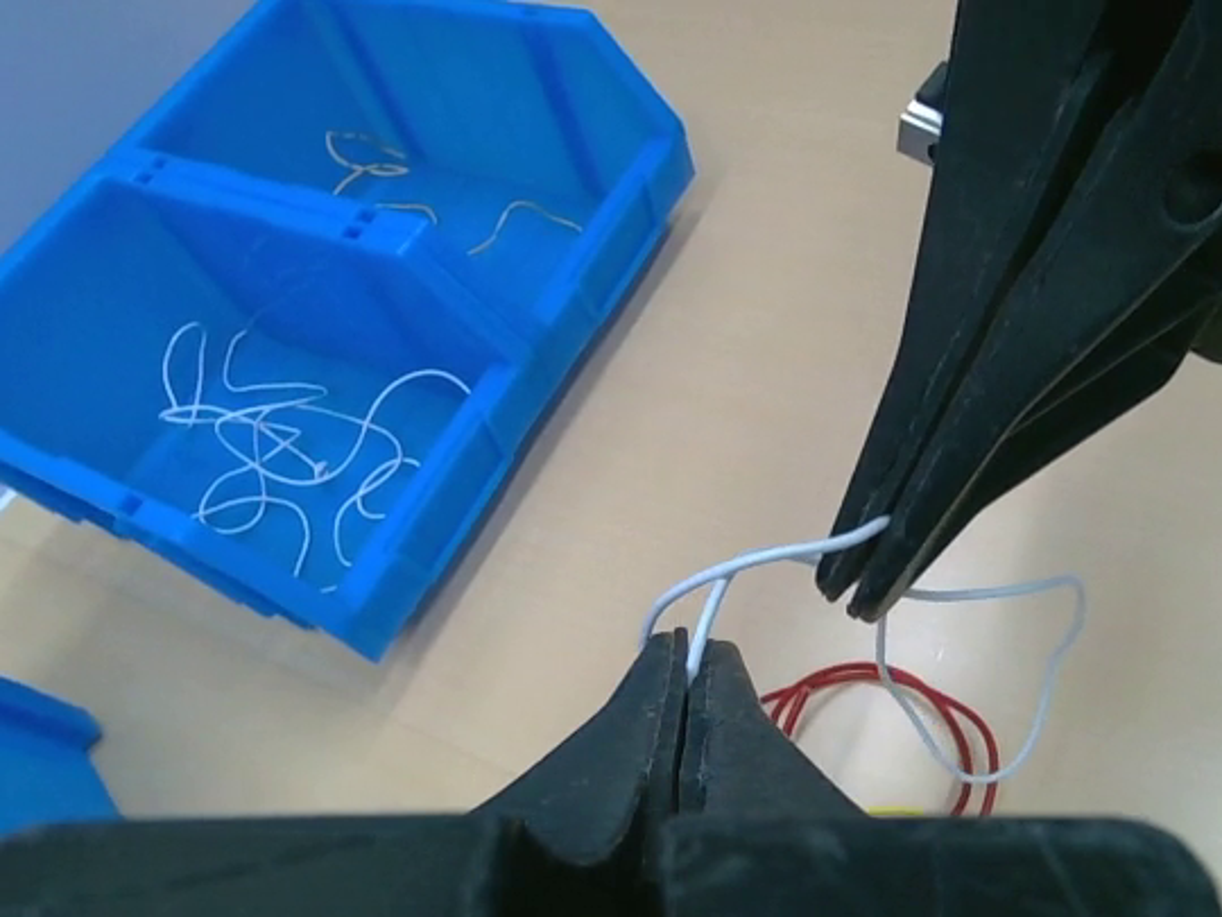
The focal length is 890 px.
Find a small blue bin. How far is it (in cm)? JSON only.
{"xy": [243, 216], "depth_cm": 39.0}
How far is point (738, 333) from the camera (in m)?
0.452
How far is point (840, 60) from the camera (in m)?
0.534
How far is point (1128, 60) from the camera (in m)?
0.109
